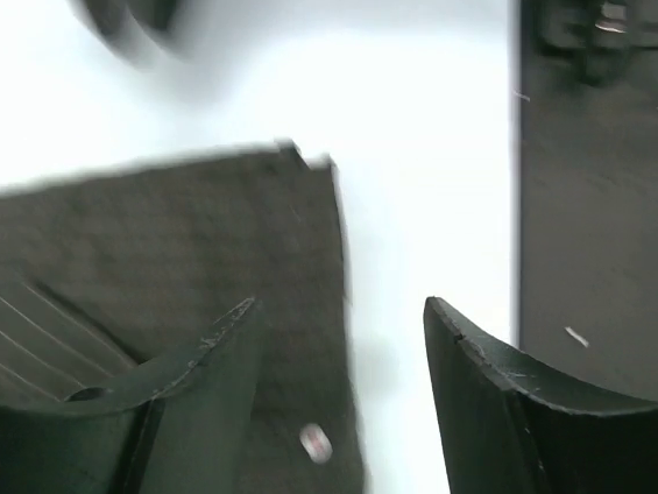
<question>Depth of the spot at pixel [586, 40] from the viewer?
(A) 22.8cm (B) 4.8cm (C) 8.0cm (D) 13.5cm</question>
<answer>(A)</answer>
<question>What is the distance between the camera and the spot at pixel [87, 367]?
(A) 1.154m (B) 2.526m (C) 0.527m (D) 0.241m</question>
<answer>(D)</answer>
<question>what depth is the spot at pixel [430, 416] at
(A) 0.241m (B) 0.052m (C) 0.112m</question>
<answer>(A)</answer>
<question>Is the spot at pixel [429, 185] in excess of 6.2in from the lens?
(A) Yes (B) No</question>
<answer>(A)</answer>
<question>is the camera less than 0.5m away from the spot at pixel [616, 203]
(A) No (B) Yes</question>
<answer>(B)</answer>
